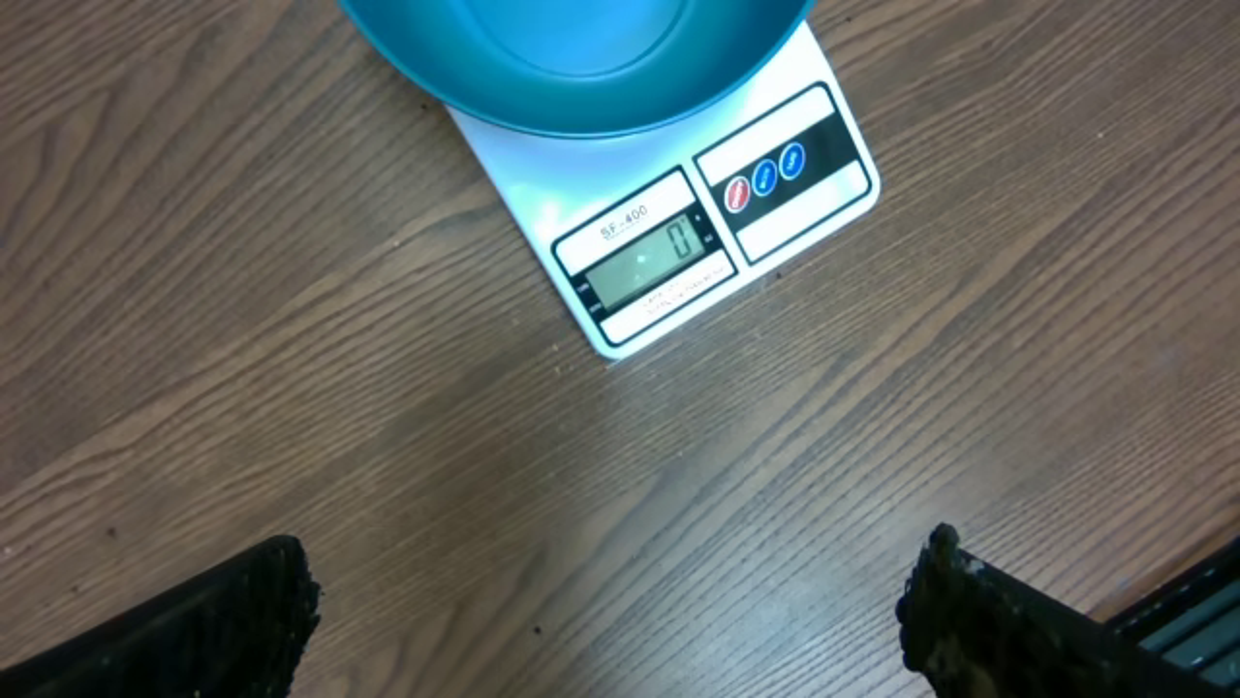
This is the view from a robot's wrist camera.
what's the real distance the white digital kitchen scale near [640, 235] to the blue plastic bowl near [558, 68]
approx 7.6 cm

